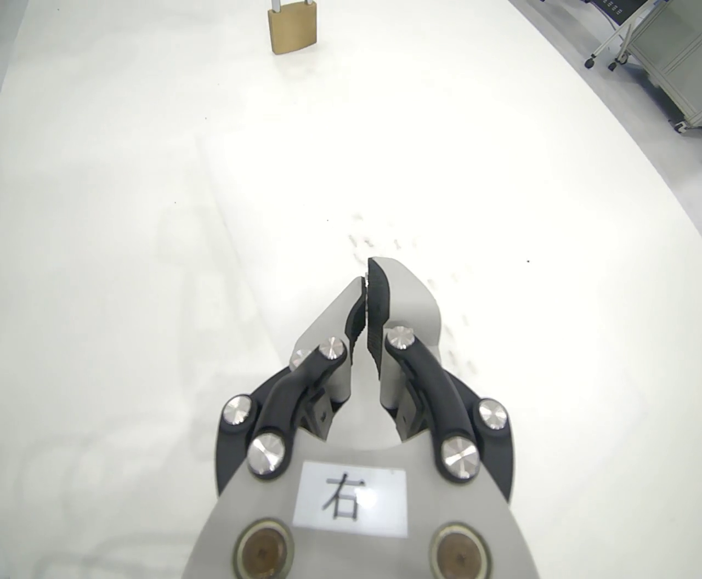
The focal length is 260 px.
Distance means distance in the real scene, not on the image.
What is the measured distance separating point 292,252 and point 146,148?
0.444 ft

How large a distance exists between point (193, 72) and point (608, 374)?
0.387 meters

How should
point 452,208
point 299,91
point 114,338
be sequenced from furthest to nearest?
point 299,91
point 452,208
point 114,338

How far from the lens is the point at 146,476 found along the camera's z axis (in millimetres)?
115

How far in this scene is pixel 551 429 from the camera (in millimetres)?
145

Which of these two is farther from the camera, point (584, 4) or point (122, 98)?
point (584, 4)

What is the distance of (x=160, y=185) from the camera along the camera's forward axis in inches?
6.65

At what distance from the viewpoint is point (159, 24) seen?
0.743 ft

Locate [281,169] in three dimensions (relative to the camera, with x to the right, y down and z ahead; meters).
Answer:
(-0.051, -0.074, 0.183)

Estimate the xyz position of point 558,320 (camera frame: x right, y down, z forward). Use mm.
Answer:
(137, 31, 171)

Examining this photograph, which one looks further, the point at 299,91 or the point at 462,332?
the point at 299,91

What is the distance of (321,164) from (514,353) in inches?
7.05

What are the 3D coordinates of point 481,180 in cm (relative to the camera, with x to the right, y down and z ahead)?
(10.1, -7.4, 20.5)

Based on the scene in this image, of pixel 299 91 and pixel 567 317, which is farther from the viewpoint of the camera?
pixel 299 91

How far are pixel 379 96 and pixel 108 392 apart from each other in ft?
0.921

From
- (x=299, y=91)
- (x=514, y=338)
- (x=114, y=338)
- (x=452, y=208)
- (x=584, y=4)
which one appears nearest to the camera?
(x=114, y=338)

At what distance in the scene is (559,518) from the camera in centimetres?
12.9

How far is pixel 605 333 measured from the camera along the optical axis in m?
0.173

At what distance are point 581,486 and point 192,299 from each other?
24.8 centimetres

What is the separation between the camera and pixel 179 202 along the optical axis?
0.166 meters

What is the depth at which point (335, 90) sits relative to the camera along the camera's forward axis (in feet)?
0.720

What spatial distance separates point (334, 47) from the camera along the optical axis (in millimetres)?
241

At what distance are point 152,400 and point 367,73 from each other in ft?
0.959
